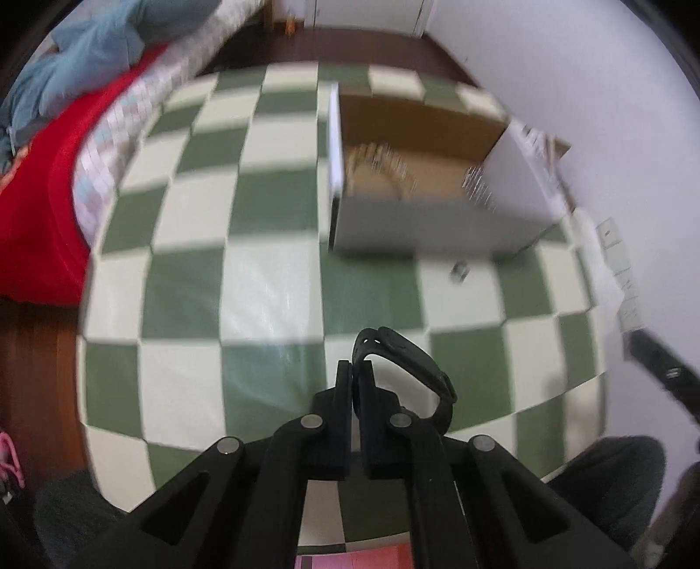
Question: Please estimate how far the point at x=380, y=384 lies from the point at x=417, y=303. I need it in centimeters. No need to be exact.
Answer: 7 cm.

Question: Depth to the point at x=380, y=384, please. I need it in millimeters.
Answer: 179 mm.

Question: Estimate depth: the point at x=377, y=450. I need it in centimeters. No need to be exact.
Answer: 7 cm.

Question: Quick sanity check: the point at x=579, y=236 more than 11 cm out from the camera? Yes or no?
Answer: Yes.

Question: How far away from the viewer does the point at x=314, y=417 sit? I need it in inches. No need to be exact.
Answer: 3 in.

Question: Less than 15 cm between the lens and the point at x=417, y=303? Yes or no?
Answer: No.

